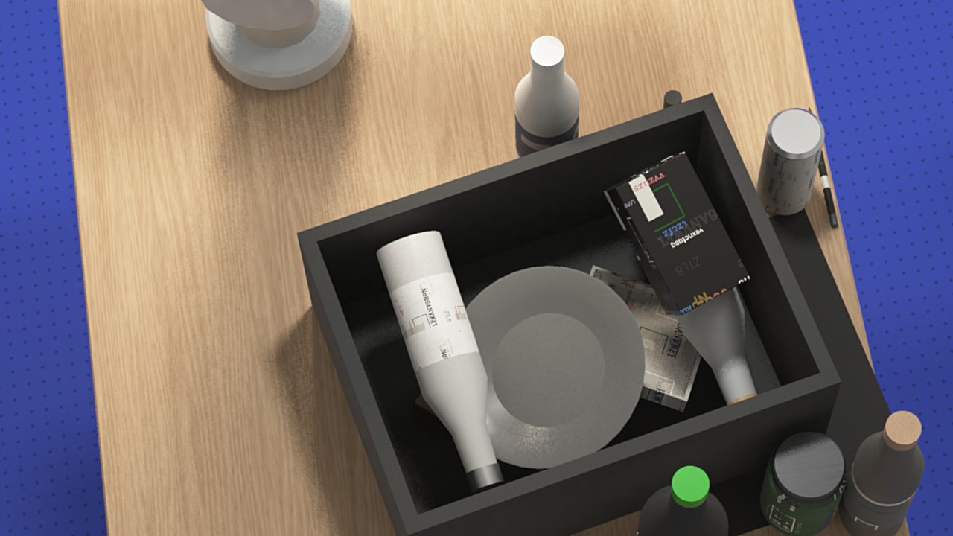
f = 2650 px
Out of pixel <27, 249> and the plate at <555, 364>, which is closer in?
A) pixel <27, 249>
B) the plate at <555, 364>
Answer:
B)
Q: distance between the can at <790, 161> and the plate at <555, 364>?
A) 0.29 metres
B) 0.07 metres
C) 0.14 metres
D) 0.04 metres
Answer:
A)
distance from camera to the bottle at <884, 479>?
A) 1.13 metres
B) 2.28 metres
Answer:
B)
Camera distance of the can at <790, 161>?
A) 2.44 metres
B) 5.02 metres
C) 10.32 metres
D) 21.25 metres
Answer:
A)
